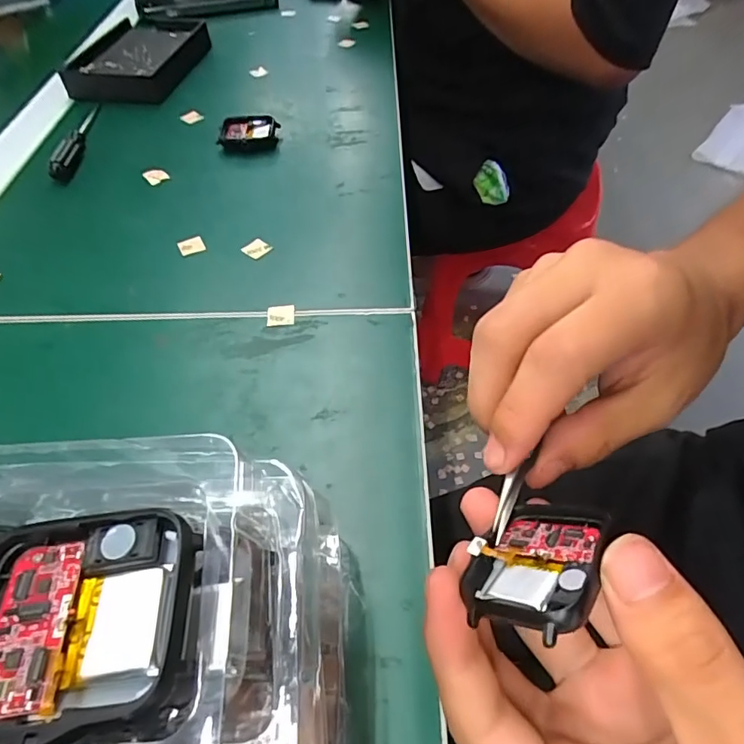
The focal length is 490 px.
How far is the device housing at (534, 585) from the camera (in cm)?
14.5
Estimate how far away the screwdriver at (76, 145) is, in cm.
40.0
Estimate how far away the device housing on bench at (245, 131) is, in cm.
40.1
